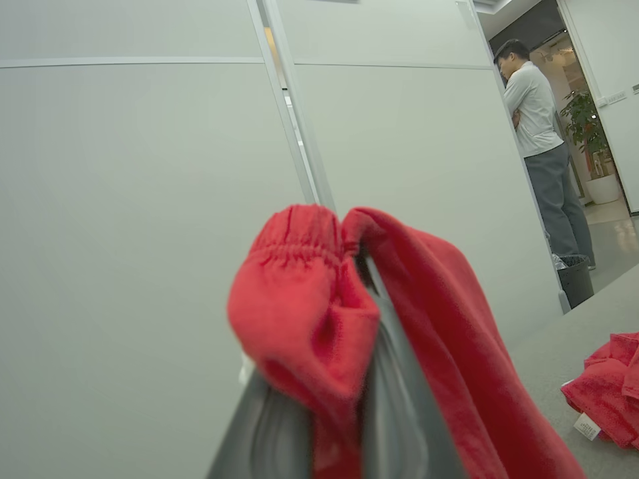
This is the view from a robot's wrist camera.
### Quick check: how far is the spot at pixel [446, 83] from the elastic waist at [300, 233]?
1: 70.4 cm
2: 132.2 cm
2

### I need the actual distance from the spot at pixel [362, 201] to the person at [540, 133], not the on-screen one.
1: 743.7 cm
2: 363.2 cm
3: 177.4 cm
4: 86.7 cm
3

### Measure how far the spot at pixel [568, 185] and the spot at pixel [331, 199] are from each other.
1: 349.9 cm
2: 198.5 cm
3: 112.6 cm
2

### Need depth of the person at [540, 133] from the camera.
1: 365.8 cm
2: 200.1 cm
2

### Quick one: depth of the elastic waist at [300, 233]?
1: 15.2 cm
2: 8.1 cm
2

